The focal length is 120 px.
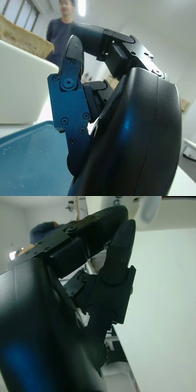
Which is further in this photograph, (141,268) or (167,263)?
(141,268)

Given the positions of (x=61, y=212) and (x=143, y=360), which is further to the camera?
(x=61, y=212)

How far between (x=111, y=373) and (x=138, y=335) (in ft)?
5.232

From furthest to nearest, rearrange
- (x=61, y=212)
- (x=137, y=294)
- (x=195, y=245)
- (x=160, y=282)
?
(x=61, y=212) → (x=137, y=294) → (x=160, y=282) → (x=195, y=245)

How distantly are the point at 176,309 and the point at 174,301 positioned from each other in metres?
0.016

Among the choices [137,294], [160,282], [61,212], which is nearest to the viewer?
[160,282]

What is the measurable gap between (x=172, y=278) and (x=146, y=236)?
12.1 centimetres

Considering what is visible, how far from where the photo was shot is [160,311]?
0.297 metres

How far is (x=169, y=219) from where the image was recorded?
13.1 cm

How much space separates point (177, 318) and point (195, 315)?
4.0 cm

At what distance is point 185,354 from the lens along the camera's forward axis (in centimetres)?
25.2

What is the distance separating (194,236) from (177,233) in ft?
0.099

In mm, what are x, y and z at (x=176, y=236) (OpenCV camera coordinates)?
(135, -100, 222)

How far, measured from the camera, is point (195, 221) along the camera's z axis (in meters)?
0.133

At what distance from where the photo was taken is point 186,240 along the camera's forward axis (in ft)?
0.680

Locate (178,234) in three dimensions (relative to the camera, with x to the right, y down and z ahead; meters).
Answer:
(0.137, -0.102, 0.218)

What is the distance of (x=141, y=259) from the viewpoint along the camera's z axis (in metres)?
0.333

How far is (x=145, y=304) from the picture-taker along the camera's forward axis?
1.152 feet

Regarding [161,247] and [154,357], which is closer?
[161,247]

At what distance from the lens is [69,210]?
11.229ft

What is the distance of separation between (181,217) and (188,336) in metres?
0.206

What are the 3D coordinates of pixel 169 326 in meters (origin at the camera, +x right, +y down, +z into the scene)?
(0.152, 0.068, 0.278)

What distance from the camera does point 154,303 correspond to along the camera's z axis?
1.036ft
